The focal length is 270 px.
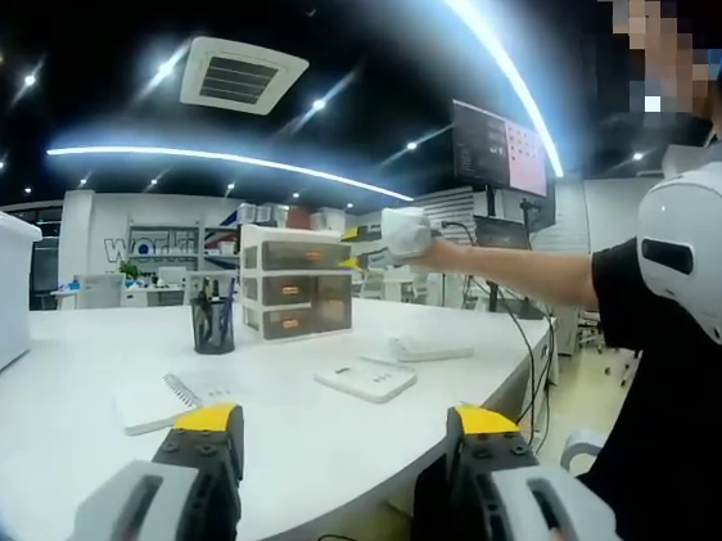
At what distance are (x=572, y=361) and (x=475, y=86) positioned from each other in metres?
3.08

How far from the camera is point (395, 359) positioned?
1.419 ft

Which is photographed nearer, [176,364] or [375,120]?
[176,364]

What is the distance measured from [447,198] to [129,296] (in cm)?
542.7

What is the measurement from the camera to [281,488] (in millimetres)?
132

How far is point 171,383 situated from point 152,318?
0.61 metres

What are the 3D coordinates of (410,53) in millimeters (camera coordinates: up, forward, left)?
(1926, 1807, -467)

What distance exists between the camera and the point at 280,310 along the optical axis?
20.56 inches

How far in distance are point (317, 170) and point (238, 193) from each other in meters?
2.03

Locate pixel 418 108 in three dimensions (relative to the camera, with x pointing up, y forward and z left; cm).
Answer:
(188.7, 271.5, -68.7)

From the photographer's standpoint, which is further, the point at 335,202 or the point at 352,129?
the point at 335,202

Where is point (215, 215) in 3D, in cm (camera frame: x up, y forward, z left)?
(114.3, 485.1, 293.2)

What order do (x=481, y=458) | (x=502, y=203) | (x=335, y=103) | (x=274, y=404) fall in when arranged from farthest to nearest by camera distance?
(x=502, y=203), (x=335, y=103), (x=274, y=404), (x=481, y=458)

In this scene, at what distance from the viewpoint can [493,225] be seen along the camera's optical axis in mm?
1070

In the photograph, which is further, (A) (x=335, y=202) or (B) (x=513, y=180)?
(A) (x=335, y=202)

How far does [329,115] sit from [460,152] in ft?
8.21

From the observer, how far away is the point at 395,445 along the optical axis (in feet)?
0.63

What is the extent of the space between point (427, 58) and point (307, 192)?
4.07 meters

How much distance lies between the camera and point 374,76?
2167mm

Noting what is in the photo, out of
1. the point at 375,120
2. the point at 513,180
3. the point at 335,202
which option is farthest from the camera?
the point at 335,202

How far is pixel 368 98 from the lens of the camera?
2.54 m

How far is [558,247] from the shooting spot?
146.91 inches

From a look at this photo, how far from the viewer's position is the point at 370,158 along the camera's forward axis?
13.452 ft
